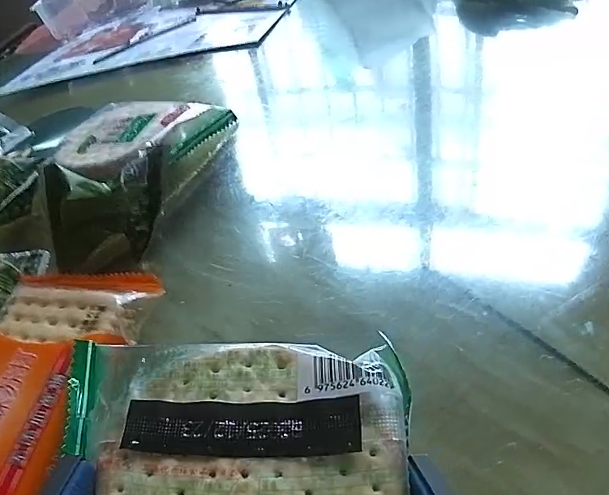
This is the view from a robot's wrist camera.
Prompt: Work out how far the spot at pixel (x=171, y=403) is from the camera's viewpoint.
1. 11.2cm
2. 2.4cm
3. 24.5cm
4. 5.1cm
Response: 1

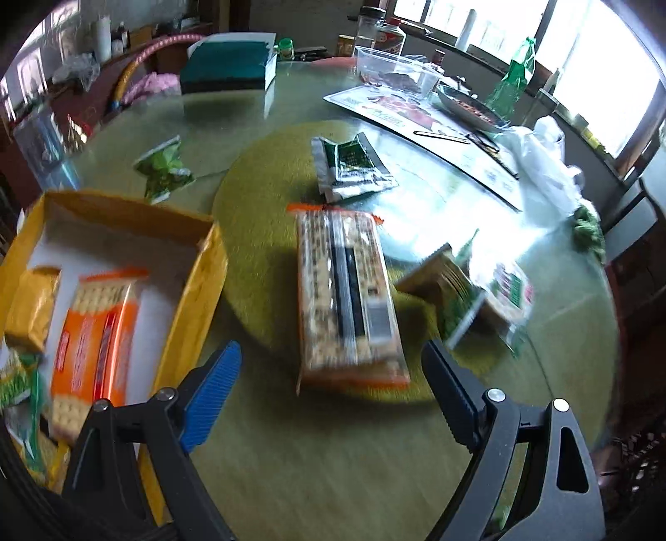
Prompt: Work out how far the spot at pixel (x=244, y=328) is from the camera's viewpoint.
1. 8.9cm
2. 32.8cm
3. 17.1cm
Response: 3

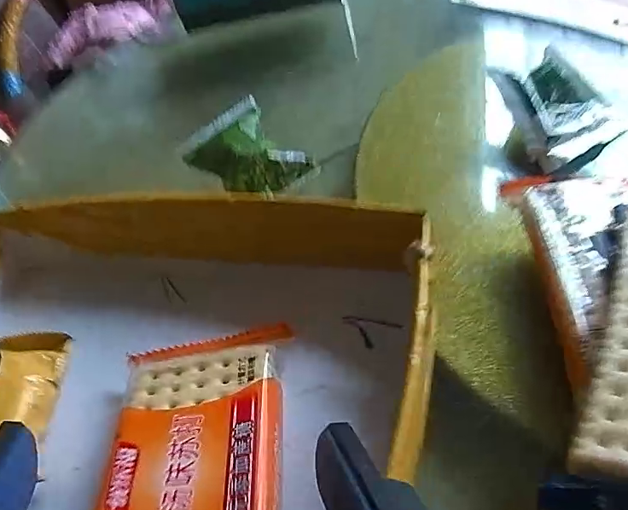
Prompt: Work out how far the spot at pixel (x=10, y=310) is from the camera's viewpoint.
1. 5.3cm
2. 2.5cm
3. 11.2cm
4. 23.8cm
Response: 4

